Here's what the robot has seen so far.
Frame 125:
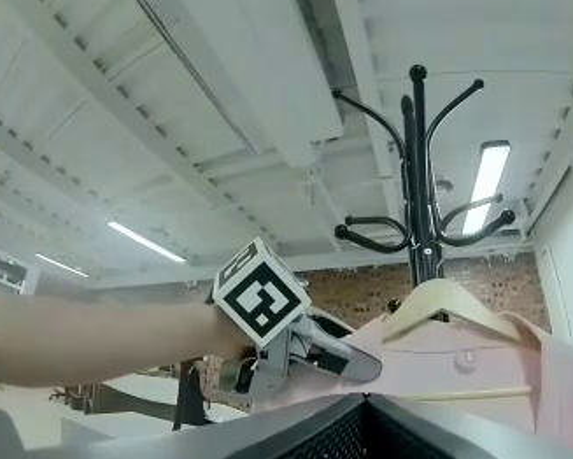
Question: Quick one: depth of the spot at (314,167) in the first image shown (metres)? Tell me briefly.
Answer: Roughly 2.08 metres.

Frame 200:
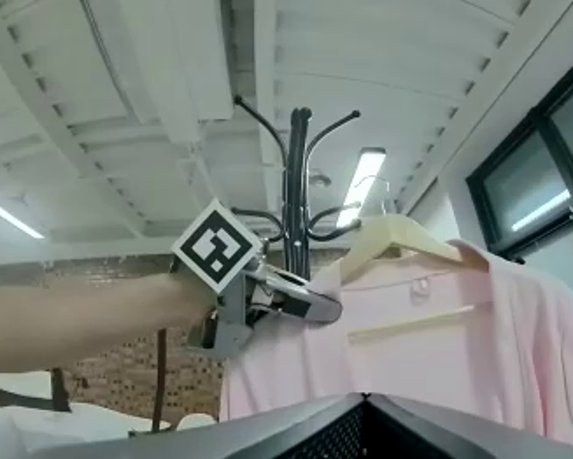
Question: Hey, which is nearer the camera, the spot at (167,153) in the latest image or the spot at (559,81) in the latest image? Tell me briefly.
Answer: The spot at (559,81) in the latest image is closer to the camera.

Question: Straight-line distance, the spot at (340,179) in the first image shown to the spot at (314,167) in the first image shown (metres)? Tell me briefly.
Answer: About 0.56 metres, straight-line.

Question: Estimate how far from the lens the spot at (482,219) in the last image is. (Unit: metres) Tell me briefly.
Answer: That's 2.02 metres.

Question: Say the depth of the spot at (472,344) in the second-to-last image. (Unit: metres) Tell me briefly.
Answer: About 0.23 metres.

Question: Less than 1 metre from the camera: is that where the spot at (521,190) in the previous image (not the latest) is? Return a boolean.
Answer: false

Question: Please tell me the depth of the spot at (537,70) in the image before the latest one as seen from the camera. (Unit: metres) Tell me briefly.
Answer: Somewhere near 1.15 metres.

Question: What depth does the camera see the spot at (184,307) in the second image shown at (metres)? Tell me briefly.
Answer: Roughly 0.28 metres from the viewpoint.

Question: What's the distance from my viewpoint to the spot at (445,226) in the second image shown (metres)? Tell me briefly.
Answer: The spot at (445,226) in the second image shown sits about 2.23 metres away.

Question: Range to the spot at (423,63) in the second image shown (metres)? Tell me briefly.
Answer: Looks like 1.59 metres.

